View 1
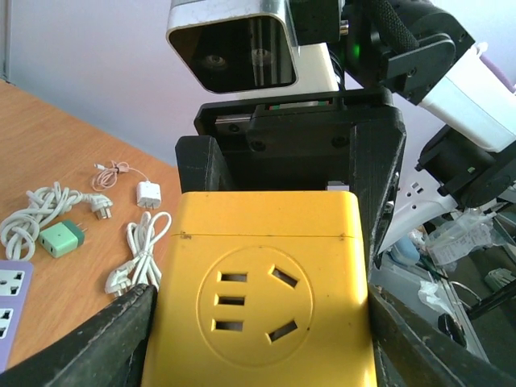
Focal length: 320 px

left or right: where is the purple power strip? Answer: left
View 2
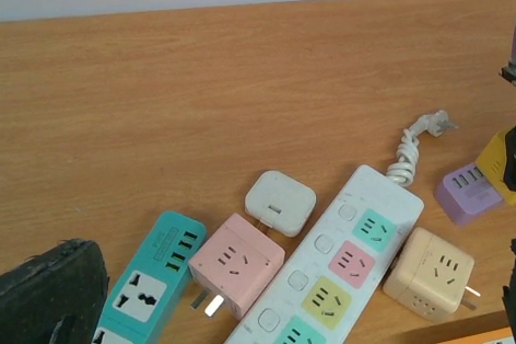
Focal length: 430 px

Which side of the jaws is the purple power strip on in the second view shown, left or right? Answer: right
